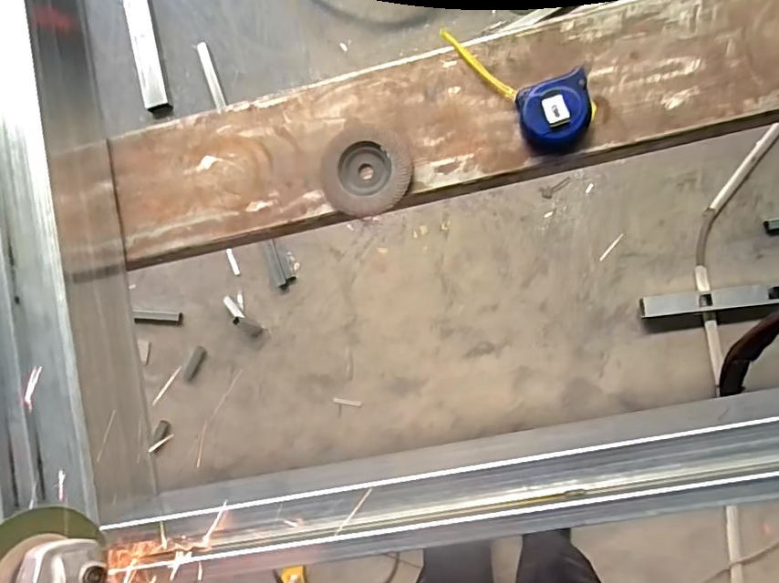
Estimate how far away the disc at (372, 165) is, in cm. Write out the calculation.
Edge pixels: (320, 169), (413, 169)
True size: about 9.9 cm
Size in the image = 413 - 320 = 93 px
Focal length: about 540 px
Depth = focal length * true size / size in the image = 540 * 9.9 / 93 = 57.5 cm
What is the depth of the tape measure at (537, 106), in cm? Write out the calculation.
Edge pixels: (444, 29), (544, 154)
True size: about 16.1 cm
Size in the image = sqrt((544 - 444)^2 + (154 - 29)^2) = 160 px
Depth = focal length * true size / size in the image = 540 * 16.1 / 160 = 54.3 cm
